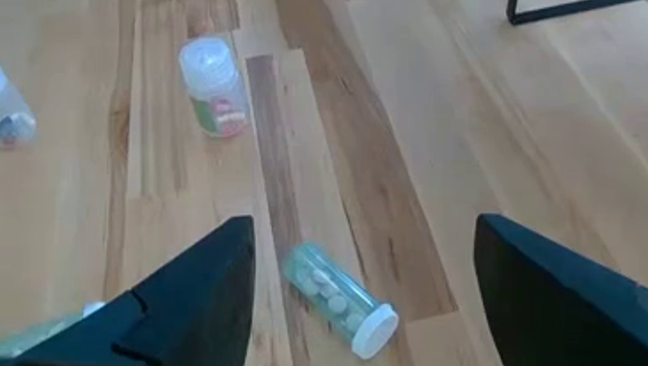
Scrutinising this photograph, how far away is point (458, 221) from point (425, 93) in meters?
0.104

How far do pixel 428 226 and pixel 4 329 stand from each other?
0.239 metres

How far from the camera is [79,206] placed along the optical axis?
360 mm

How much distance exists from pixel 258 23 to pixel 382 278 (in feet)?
0.796

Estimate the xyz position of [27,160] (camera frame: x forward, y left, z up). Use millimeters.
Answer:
(387, 200, 15)

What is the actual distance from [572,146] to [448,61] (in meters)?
0.107

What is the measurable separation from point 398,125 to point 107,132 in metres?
0.200

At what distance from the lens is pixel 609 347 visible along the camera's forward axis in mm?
68

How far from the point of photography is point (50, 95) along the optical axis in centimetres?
42.6

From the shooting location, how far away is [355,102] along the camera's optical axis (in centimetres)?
39.4

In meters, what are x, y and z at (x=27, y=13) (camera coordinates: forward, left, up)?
(0.494, 0.261, 0.149)

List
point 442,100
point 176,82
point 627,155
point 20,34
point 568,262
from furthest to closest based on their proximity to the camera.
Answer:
point 20,34
point 176,82
point 442,100
point 627,155
point 568,262

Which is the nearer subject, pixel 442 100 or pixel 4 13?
pixel 442 100

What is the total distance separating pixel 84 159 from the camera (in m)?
0.384

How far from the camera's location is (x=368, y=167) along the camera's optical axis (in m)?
0.359

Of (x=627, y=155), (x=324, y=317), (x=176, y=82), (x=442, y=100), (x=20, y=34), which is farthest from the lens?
(x=20, y=34)

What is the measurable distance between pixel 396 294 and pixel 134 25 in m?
0.315

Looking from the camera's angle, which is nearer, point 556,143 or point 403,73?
point 556,143

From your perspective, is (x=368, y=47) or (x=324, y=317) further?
(x=368, y=47)

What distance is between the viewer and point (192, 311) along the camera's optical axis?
7.0 cm

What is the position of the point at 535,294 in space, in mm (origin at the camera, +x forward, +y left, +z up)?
(84, -30, -16)

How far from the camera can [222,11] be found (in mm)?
469

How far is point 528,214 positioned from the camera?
0.330m
